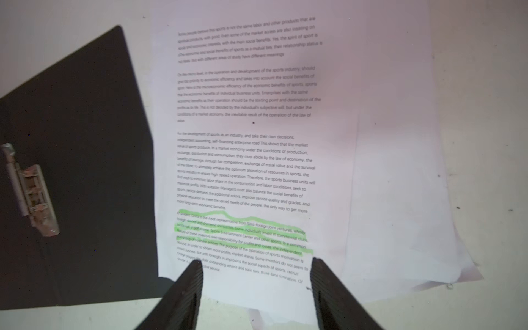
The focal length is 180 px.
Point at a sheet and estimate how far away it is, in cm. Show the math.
Location: (257, 68)
Edges: (155, 159), (353, 162)
Size in pixels = √((353 - 155)² + (162 - 159)²) = 198 px
True size ≈ 21.1 cm
Distance = focal length · true size / size in pixels = 180 · 21.1 / 198 = 19.2 cm
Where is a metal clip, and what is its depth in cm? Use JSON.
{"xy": [35, 206], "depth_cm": 27.1}
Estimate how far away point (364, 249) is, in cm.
17.1
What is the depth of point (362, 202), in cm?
16.8
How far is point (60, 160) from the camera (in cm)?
25.6
